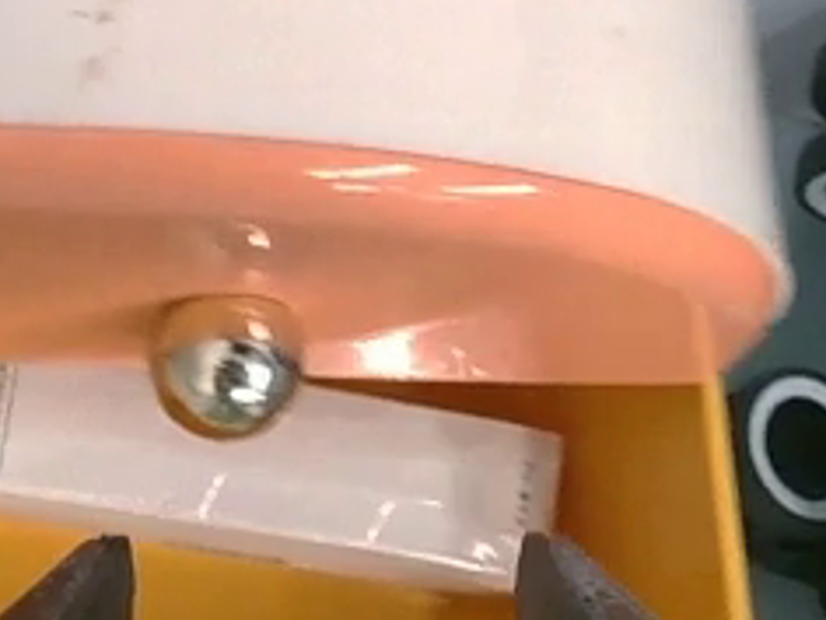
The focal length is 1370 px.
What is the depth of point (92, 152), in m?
0.154
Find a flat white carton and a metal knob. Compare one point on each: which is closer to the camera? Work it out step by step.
Flat white carton: pixel (169, 464), depth ≈ 27.2 cm
Metal knob: pixel (225, 369), depth ≈ 19.0 cm
Depths: 19.0 < 27.2
Closer: metal knob
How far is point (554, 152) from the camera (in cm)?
17.5
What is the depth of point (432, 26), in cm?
16.9
